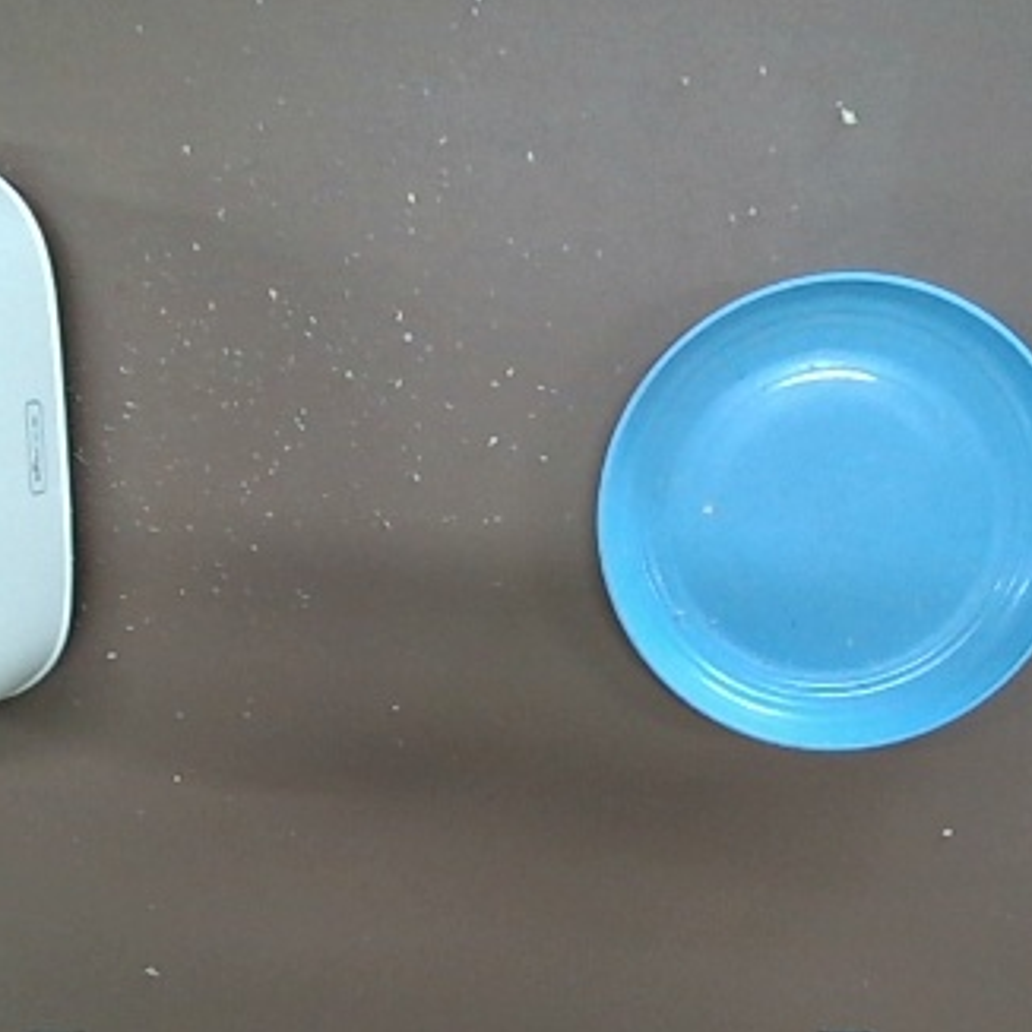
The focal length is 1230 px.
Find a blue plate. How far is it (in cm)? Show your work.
Location: (846, 495)
Edges: (842, 273), (842, 748)
Apparent span = 748 - 273 = 475 px
Physical span ~ 19.7 cm
Depth = focal length * physical span / apparent span = 1230 * 19.7 / 475 = 51.0 cm
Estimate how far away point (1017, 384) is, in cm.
49.2
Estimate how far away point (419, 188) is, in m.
0.504
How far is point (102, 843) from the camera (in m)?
0.577
